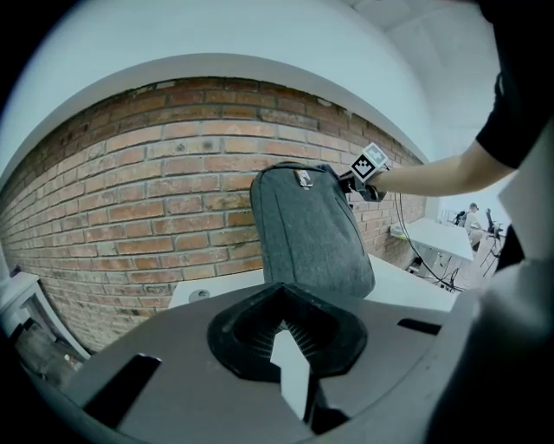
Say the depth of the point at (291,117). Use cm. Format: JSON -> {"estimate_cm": 40}
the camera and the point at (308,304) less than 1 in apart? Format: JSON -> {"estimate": false}
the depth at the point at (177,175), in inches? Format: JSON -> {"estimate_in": 13}
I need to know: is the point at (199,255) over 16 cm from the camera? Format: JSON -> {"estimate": true}
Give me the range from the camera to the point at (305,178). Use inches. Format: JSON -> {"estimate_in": 15}
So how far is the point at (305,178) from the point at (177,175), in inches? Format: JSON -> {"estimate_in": 15}
